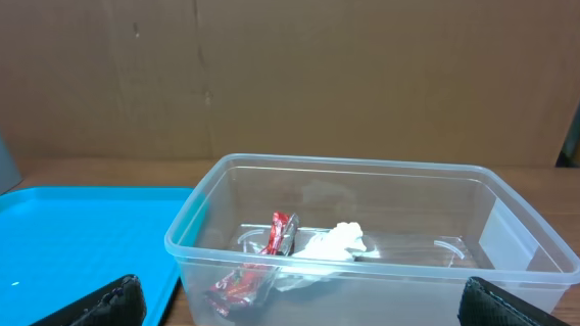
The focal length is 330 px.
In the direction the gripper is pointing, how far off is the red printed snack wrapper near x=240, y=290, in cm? 13 cm
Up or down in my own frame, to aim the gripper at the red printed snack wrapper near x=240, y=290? Down
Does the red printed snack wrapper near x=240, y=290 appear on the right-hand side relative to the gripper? Nope
